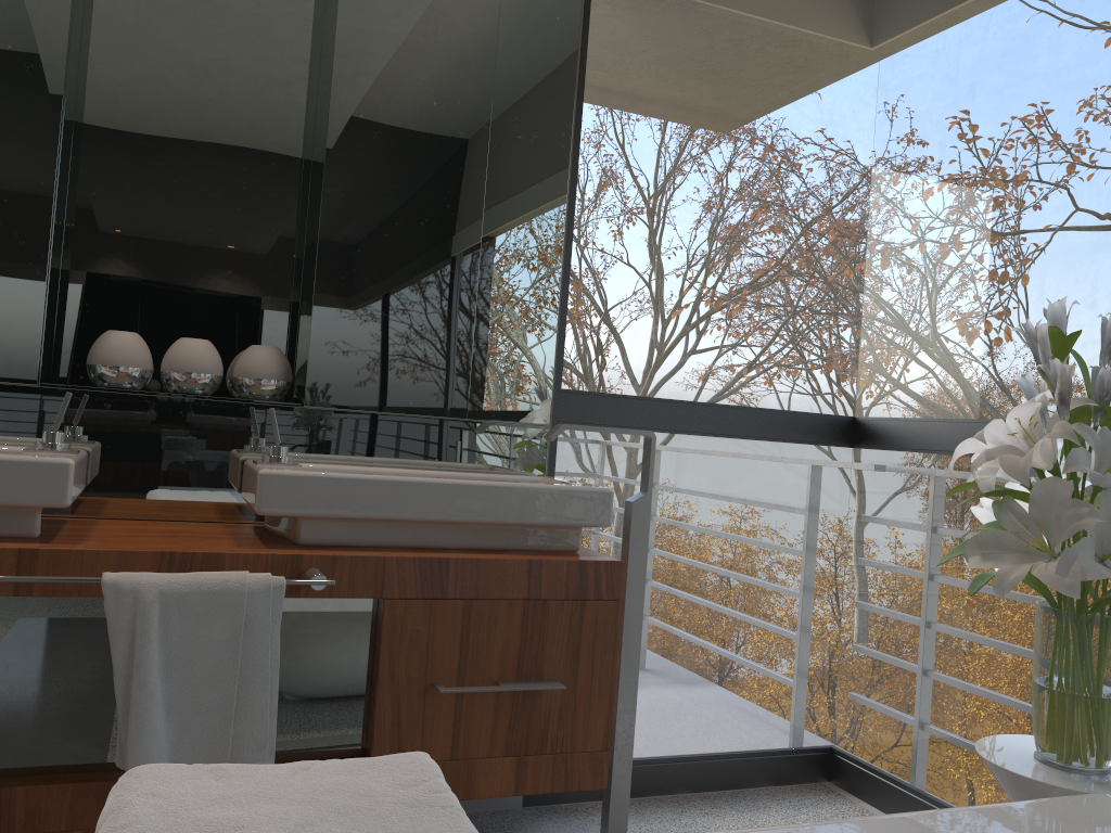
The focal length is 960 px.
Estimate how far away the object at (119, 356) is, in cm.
217.5
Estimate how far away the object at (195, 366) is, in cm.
223.3
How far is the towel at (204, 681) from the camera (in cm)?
163.3
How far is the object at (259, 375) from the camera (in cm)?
229.3
